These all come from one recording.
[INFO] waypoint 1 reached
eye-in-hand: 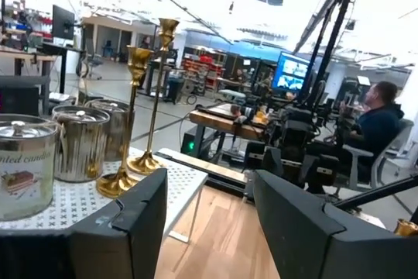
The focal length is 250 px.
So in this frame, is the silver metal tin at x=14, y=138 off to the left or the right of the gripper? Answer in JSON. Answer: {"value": "left"}
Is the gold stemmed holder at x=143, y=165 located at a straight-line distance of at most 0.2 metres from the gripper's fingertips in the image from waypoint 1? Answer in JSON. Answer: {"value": false}
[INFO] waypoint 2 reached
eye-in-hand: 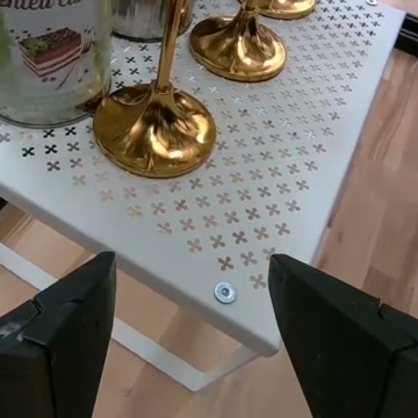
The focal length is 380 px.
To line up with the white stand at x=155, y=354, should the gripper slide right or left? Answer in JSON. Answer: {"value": "left"}
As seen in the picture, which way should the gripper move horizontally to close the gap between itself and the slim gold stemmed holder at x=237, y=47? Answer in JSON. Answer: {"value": "right"}
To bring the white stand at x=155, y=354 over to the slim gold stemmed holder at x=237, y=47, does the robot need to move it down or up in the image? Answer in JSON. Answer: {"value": "up"}
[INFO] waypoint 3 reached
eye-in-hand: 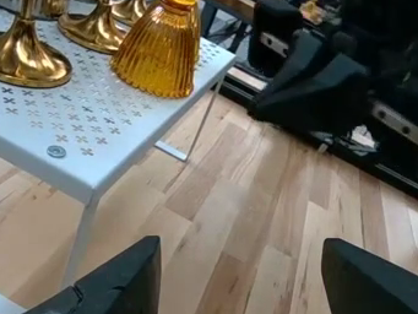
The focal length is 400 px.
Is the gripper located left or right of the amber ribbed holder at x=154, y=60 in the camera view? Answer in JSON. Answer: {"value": "right"}
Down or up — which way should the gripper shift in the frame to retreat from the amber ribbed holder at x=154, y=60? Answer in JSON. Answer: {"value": "down"}
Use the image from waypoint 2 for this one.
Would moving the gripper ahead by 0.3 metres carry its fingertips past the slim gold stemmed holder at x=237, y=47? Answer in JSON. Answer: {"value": true}
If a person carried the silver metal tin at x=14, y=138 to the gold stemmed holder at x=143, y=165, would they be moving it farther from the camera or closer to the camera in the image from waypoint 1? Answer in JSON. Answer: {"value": "farther"}
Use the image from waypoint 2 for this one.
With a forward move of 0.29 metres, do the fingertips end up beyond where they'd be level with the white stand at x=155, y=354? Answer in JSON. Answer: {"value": true}
